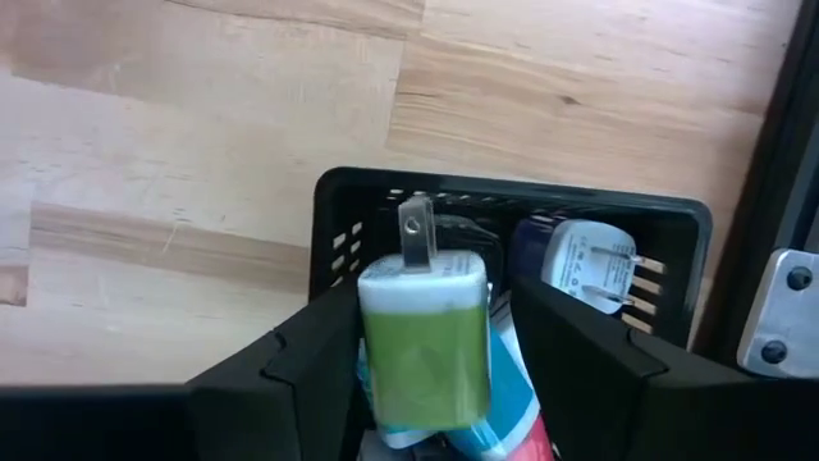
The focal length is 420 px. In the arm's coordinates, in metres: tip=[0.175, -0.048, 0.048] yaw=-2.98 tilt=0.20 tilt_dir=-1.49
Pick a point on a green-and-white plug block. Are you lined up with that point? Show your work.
Green-and-white plug block: pixel (422, 336)
Going straight down, the gripper lands at: (446, 299)
Error right in the image ≈ -0.007 m
Error up in the image ≈ -0.001 m
Image right, in the arm's axes = (cos(yaw), sin(yaw)) = (cos(-2.98), sin(-2.98)) = (-0.987, -0.161)
Image up, in the arm's axes = (-sin(yaw), cos(yaw)) = (0.161, -0.987)
Move = error right * image right + error up * image up = -0.007 * (-0.987, -0.161) + (-0.001) * (0.161, -0.987) = (0.007, 0.002) m
Goal = tip + move = (0.175, -0.048) + (0.007, 0.002) = (0.182, -0.046) m
Length of the move = sqrt(0.007^2 + 0.002^2) = 0.007 m
Lined up (within 0.02 m)? 0.007 < 0.02, so yes
